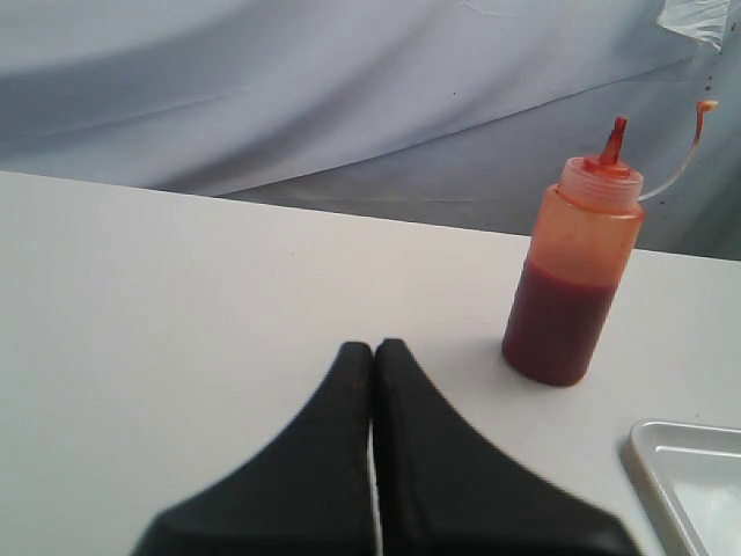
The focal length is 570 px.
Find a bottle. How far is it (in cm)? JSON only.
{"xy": [572, 275], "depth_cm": 40.4}
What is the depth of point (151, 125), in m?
1.02
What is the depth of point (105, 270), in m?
0.52
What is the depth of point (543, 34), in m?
1.12
